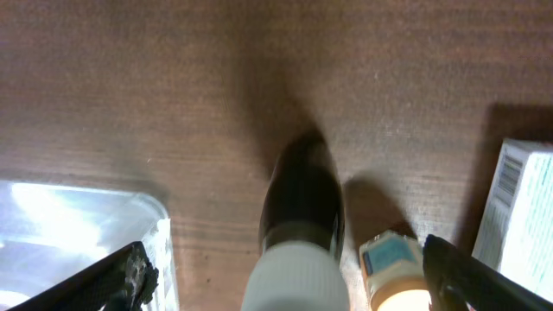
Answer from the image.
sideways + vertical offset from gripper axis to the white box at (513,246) Move the gripper 12.6cm right and 3.3cm down.
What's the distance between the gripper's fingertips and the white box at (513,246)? Estimated at 13.7cm.
